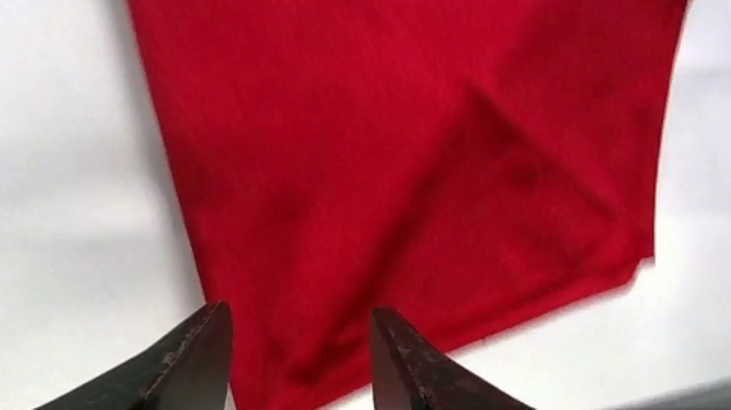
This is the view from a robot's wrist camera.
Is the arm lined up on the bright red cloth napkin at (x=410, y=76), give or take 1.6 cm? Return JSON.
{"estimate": false}

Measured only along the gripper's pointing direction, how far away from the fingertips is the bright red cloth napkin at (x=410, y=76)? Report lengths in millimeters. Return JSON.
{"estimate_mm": 103}

